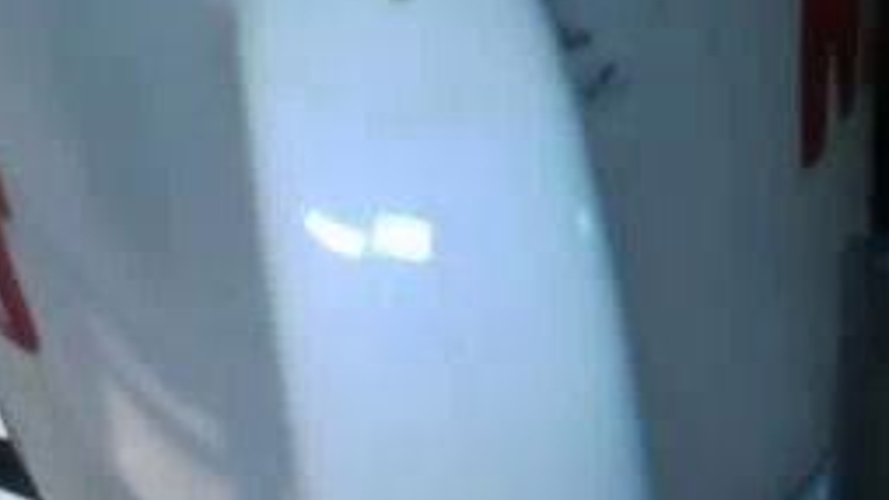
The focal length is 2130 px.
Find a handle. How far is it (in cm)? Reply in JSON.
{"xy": [442, 267], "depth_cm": 9.6}
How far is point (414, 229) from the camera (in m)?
0.097
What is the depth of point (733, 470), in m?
0.165
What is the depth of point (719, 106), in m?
0.140
